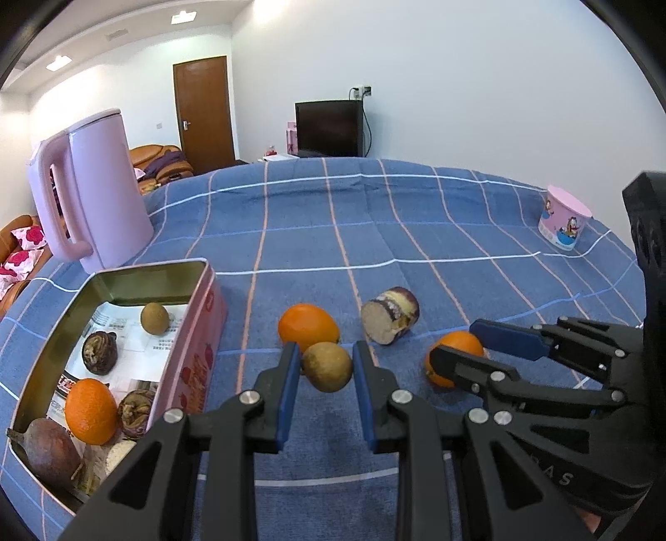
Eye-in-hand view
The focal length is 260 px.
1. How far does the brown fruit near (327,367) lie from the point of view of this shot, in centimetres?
11.2 centimetres.
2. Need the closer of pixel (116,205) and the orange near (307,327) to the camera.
The orange near (307,327).
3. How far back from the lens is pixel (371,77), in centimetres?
121.5 centimetres.
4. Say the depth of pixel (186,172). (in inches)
101.2 inches.
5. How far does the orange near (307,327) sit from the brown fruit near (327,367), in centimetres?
4.8 centimetres.
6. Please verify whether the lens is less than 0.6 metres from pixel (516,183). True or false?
True.
